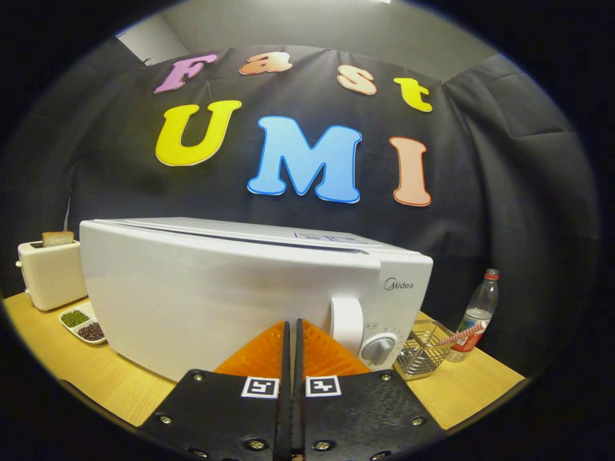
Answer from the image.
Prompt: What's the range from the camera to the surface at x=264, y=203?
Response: 59.5 cm from the camera.

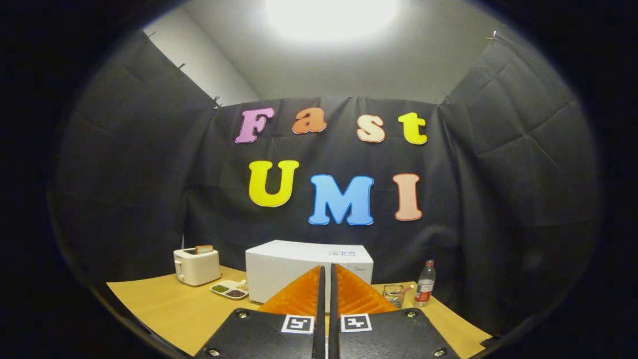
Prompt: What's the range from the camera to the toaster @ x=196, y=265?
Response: 55.1 cm from the camera.

